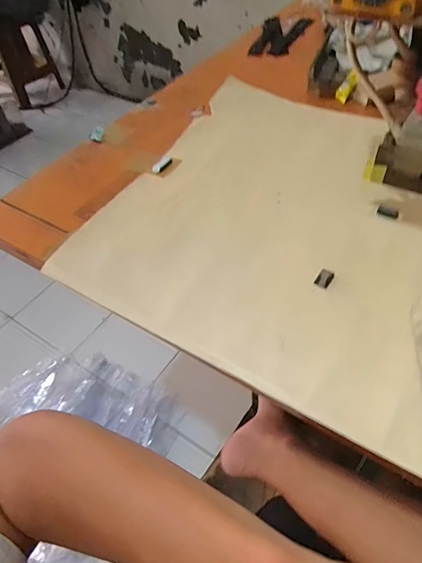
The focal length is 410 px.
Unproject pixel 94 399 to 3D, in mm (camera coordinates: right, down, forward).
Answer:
(-359, 362, 1272)

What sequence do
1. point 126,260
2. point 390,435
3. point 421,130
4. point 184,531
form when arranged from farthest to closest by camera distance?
1. point 126,260
2. point 421,130
3. point 390,435
4. point 184,531

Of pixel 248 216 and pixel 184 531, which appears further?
pixel 248 216

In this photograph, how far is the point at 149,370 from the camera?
1.564m

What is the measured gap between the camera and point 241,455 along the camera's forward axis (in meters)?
0.590

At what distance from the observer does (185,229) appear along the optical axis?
1.607 ft

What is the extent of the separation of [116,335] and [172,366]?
1.154 feet

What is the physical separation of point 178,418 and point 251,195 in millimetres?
858

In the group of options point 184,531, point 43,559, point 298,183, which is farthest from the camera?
point 43,559

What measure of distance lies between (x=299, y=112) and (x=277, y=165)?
0.407ft

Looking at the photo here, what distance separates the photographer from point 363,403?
0.337m

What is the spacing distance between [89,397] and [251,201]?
3.181 ft

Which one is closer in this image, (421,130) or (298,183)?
(421,130)

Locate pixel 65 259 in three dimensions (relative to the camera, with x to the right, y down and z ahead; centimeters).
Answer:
(-17.1, -2.6, 48.7)

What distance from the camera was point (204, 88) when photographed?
786mm

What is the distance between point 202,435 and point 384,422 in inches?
38.79

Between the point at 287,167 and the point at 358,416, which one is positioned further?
the point at 287,167

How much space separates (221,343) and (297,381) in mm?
76

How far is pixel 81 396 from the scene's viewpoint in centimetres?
125.5

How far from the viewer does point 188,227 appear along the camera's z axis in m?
0.493

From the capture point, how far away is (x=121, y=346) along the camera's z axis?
156.0 centimetres

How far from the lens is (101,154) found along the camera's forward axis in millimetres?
631

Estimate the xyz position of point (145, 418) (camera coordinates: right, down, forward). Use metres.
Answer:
(-0.185, 0.385, 1.169)
